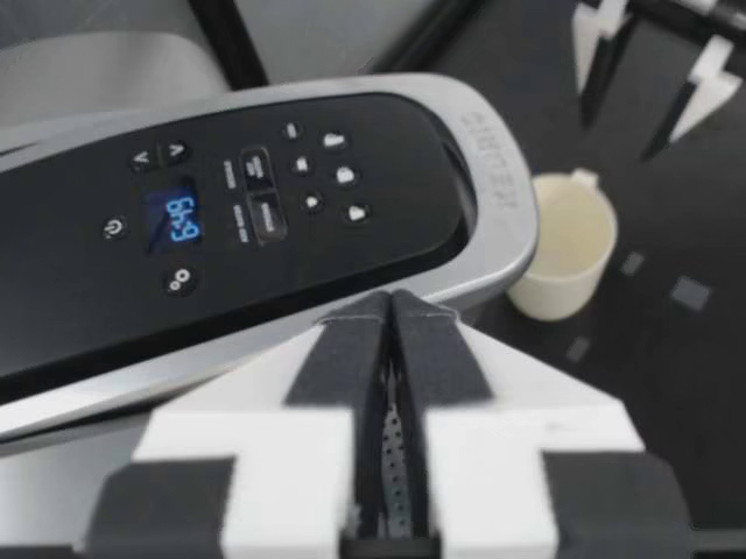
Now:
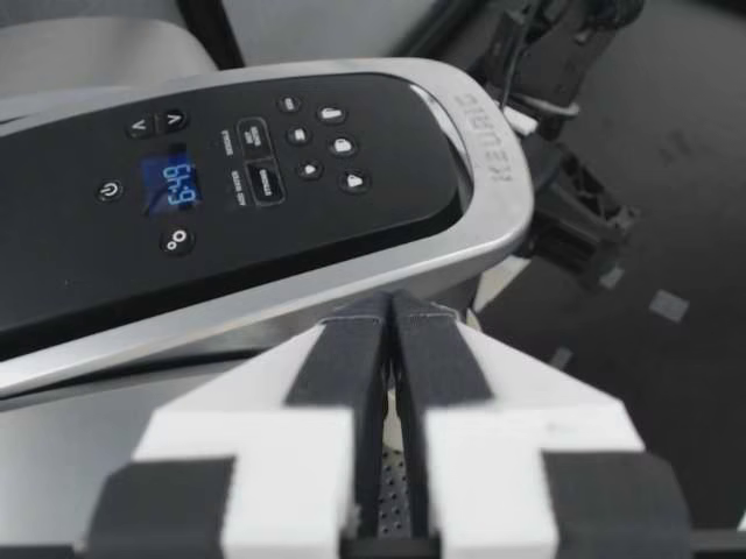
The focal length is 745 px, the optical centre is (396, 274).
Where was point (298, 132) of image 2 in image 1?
[301, 161]
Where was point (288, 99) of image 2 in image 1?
[291, 125]
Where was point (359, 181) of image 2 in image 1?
[361, 213]
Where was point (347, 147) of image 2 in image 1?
[350, 176]
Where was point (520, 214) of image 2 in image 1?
[525, 242]
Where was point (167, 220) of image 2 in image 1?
[170, 258]
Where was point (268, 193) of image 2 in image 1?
[270, 229]
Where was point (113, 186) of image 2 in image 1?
[117, 224]
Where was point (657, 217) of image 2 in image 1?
[681, 201]
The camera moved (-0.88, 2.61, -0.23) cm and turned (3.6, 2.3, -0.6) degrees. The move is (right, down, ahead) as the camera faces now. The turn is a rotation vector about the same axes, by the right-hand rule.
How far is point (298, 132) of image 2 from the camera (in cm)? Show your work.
Same point in image 1: (301, 161)
Lens distortion: small
With the camera's turn undone = (301, 161) rotated by (-3.6, -2.3, 0.6) degrees = (272, 207)
Shift in y = 207 - 132 = 75 px
Pixels from centre = 207 - 274 = -67 px
Depth = (focal length * move down - pixels from centre * move ahead) / shift = (745 * 2.61 - (-67) * (-0.23)) / 75 = (1944.45 - 15.41) / 75 = 1929.04 / 75 = 25.7 cm
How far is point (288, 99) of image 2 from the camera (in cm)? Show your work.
Same point in image 1: (291, 125)
Lens distortion: small
With the camera's turn undone = (291, 125) rotated by (-3.6, -2.3, 0.6) degrees = (263, 171)
Shift in y = 171 - 99 = 72 px
Pixels from centre = 171 - 274 = -103 px
Depth = (focal length * move down - pixels from centre * move ahead) / shift = (745 * 2.61 - (-103) * (-0.23)) / 72 = (1944.45 - 23.69) / 72 = 1920.76 / 72 = 26.7 cm
